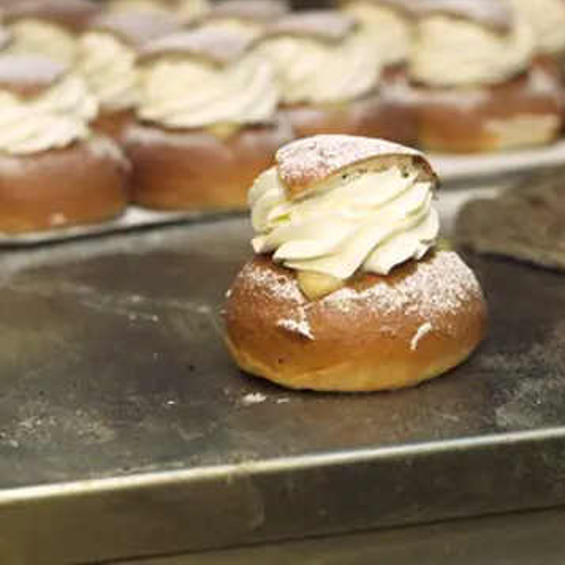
the baked pastry at (352, 273) est. width: 0.100 metres
length estimate for the whipped cream swirl at (345, 222): 0.072 metres
longest extent of the golden brown bun at (355, 325): 0.098 metres
